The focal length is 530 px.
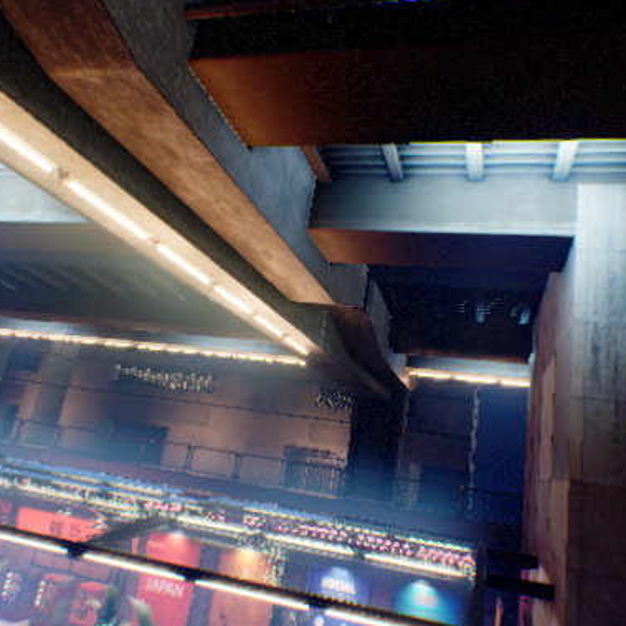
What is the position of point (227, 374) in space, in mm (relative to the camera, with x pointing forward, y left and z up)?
(48580, 7663, -5501)

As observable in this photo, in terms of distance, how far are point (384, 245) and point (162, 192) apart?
541 centimetres

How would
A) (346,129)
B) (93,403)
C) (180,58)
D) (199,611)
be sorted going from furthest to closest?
(93,403) > (199,611) > (346,129) > (180,58)

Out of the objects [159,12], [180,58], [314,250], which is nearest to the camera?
[159,12]

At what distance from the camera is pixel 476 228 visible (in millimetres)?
11289

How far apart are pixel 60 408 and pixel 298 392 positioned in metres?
27.1

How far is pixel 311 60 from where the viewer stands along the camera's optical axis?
23.5 feet

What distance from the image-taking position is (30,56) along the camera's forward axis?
6.91 meters

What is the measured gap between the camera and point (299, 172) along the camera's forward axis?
11.8 metres

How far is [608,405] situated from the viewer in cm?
947

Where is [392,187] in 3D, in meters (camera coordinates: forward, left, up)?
(12.20, -1.87, 2.93)

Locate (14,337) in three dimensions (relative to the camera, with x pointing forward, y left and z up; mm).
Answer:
(43387, 23497, -1917)

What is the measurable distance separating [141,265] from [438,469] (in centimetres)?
3484

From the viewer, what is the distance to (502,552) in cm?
1375

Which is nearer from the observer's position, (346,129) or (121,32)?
(121,32)

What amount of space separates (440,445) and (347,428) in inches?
304

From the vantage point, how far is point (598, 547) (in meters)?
8.90

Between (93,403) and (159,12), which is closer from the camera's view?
(159,12)

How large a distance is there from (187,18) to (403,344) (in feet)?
55.8

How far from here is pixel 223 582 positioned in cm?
890

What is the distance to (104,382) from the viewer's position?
5227 centimetres

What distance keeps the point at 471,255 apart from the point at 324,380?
34017 mm

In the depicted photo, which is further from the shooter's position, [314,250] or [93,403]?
[93,403]
